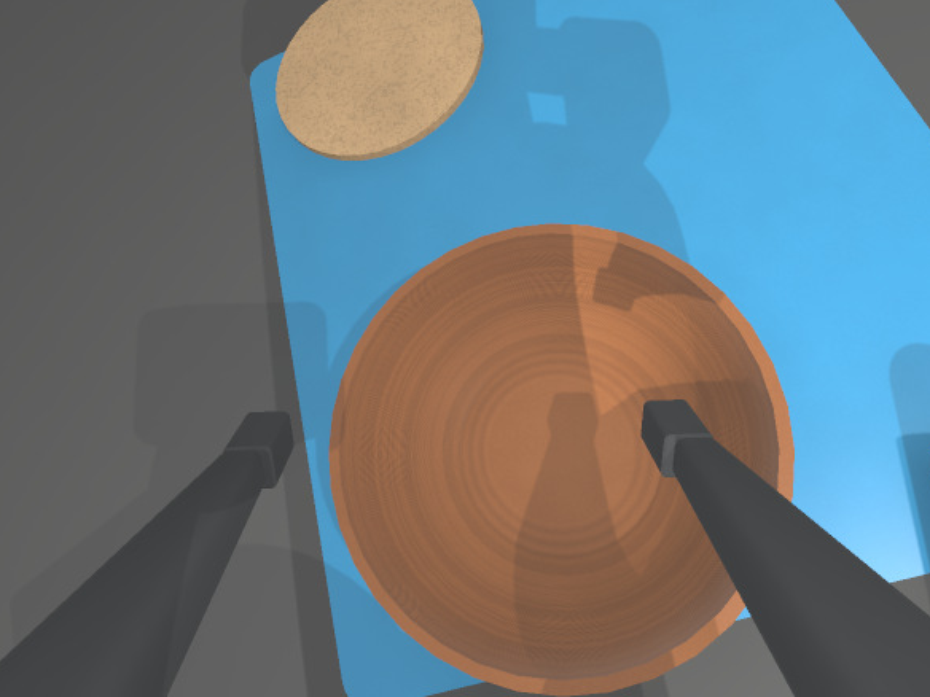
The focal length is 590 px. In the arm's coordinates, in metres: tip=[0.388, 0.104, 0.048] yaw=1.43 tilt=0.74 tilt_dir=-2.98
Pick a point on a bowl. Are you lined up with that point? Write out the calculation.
Bowl: pixel (548, 457)
Spot straight below the gripper: (516, 452)
Gap right in the image ≈ 0.009 m
Gap up in the image ≈ -0.002 m
Image right, in the arm's axes = (cos(yaw), sin(yaw)) = (cos(1.43), sin(1.43)) = (0.140, 0.990)
Image up, in the arm's axes = (-sin(yaw), cos(yaw)) = (-0.990, 0.140)
Move = gap right × image right + gap up × image up = 0.009 × (0.140, 0.990) + (-0.002) × (-0.990, 0.140) = (0.003, 0.009) m
Target = tip + move = (0.388, 0.104) + (0.003, 0.009) = (0.391, 0.113) m
Length of the move = √(0.003² + 0.009²) = 0.009 m
Lined up (within 0.02 m)? 0.009 < 0.02, so yes
